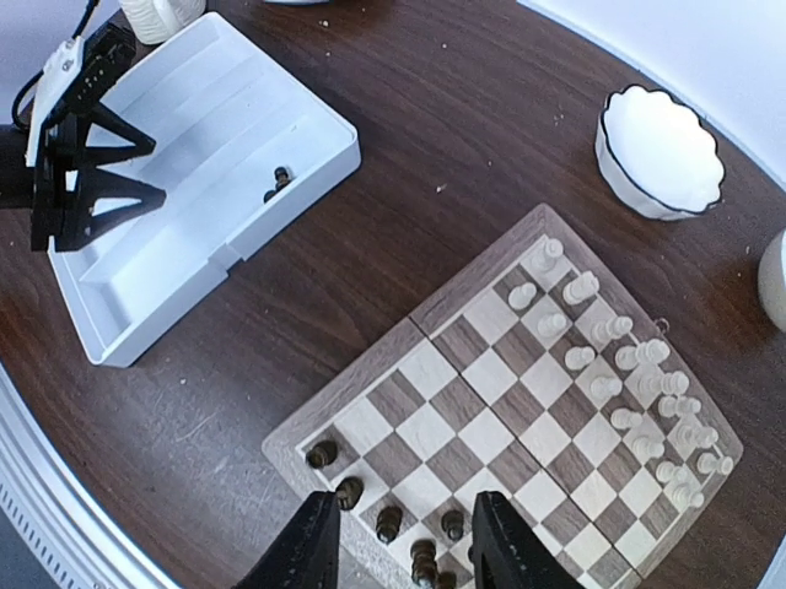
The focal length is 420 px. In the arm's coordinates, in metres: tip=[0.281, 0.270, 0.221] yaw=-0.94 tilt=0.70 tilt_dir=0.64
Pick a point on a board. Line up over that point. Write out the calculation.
Board: pixel (464, 404)
Going straight down, the gripper lands at: (407, 448)
Gap right in the picture ~ 0.039 m
Gap up in the picture ~ 0.030 m
Picture right, in the arm's axes = (cos(yaw), sin(yaw)) = (cos(-0.94), sin(-0.94)) = (0.590, -0.808)
Picture up, in the arm's axes = (-sin(yaw), cos(yaw)) = (0.808, 0.590)
Move = gap right * picture right + gap up * picture up = 0.039 * (0.590, -0.808) + 0.030 * (0.808, 0.590) = (0.047, -0.014) m
New position = tip + move = (0.281, 0.270) + (0.047, -0.014) = (0.328, 0.256) m
Length of the move = sqrt(0.047**2 + (-0.014)**2) = 0.049 m
Already lined up (within 0.02 m)? 0.049 >= 0.02, so no
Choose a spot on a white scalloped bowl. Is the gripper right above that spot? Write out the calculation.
White scalloped bowl: pixel (658, 162)
Going straight down, the gripper lands at: (407, 448)
Gap right in the picture ~ 0.255 m
Gap up in the picture ~ 0.244 m
Picture right, in the arm's axes = (cos(yaw), sin(yaw)) = (cos(-0.94), sin(-0.94)) = (0.590, -0.808)
Picture up, in the arm's axes = (-sin(yaw), cos(yaw)) = (0.808, 0.590)
Move = gap right * picture right + gap up * picture up = 0.255 * (0.590, -0.808) + 0.244 * (0.808, 0.590) = (0.348, -0.062) m
New position = tip + move = (0.281, 0.270) + (0.348, -0.062) = (0.629, 0.208) m
Length of the move = sqrt(0.348**2 + (-0.062)**2) = 0.353 m
Lined up (within 0.02 m)? 0.353 >= 0.02, so no
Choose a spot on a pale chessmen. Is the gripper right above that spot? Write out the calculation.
Pale chessmen: pixel (582, 287)
Going straight down, the gripper lands at: (407, 448)
Gap right in the picture ~ 0.121 m
Gap up in the picture ~ 0.103 m
Picture right, in the arm's axes = (cos(yaw), sin(yaw)) = (cos(-0.94), sin(-0.94)) = (0.590, -0.808)
Picture up, in the arm's axes = (-sin(yaw), cos(yaw)) = (0.808, 0.590)
Move = gap right * picture right + gap up * picture up = 0.121 * (0.590, -0.808) + 0.103 * (0.808, 0.590) = (0.155, -0.037) m
New position = tip + move = (0.281, 0.270) + (0.155, -0.037) = (0.436, 0.233) m
Length of the move = sqrt(0.155**2 + (-0.037)**2) = 0.159 m
Lined up (within 0.02 m)? 0.159 >= 0.02, so no
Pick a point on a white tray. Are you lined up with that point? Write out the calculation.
White tray: pixel (227, 117)
Going straight down, the gripper lands at: (407, 448)
Gap right in the picture ~ -0.171 m
Gap up in the picture ~ 0.295 m
Picture right, in the arm's axes = (cos(yaw), sin(yaw)) = (cos(-0.94), sin(-0.94)) = (0.590, -0.808)
Picture up, in the arm's axes = (-sin(yaw), cos(yaw)) = (0.808, 0.590)
Move = gap right * picture right + gap up * picture up = -0.171 * (0.590, -0.808) + 0.295 * (0.808, 0.590) = (0.137, 0.312) m
New position = tip + move = (0.281, 0.270) + (0.137, 0.312) = (0.418, 0.582) m
Length of the move = sqrt(0.137**2 + 0.312**2) = 0.341 m
Lined up (within 0.02 m)? 0.341 >= 0.02, so no
